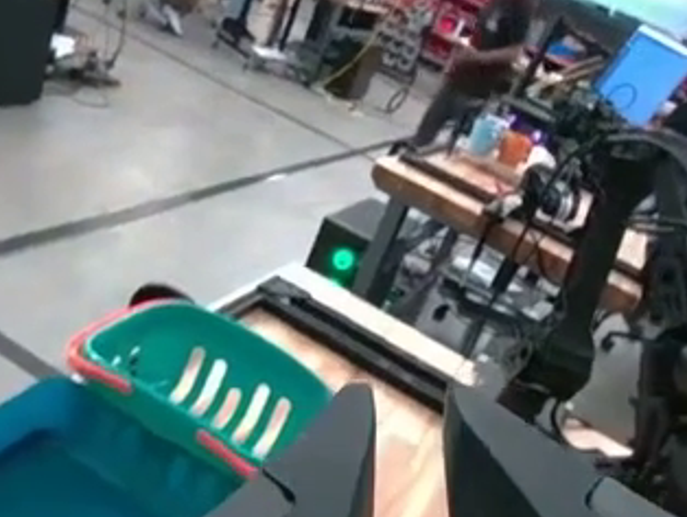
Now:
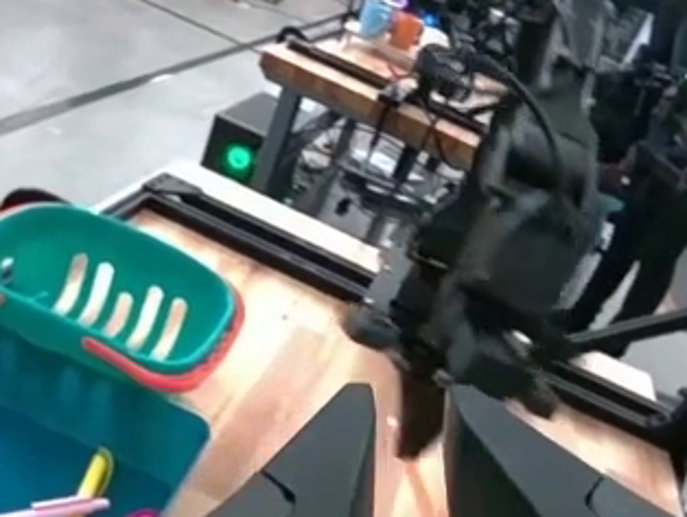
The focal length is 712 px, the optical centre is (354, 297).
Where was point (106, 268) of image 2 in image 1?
[220, 364]
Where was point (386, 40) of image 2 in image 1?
[494, 157]
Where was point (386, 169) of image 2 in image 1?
[486, 279]
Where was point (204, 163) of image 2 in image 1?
[310, 262]
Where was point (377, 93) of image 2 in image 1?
[482, 207]
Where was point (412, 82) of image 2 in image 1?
[517, 199]
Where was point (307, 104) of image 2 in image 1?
[413, 213]
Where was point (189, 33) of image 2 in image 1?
[306, 138]
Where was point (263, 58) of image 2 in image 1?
[375, 168]
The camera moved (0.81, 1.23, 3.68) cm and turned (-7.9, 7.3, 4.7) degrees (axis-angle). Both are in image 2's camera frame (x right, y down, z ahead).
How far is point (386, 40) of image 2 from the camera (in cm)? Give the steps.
Match in image 1: (494, 157)
Lens distortion: small
With the camera's turn undone = (494, 157) rotated by (7.9, -7.3, -4.7) degrees = (389, 47)
Shift in y = 47 − 40 = 7 px, too small to triangulate
Depth ≈ 223.8 cm
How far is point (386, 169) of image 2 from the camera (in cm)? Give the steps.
Match in image 1: (486, 279)
Lens distortion: small
With the camera's turn undone = (486, 279) rotated by (7.9, -7.3, -4.7) degrees = (389, 174)
Shift in y = 174 − 169 = 5 px, too small to triangulate
Depth ≈ 300.6 cm
